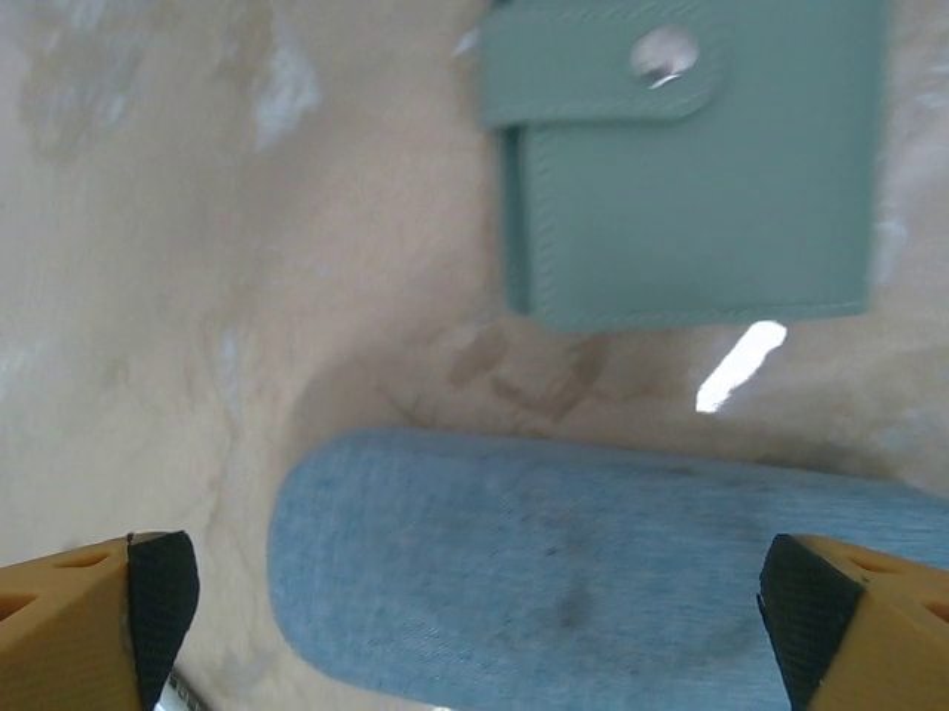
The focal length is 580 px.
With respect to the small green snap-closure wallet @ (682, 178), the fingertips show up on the left side of the frame.
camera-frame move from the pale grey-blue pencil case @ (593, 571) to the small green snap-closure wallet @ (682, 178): 2 cm right, 8 cm up and 0 cm back
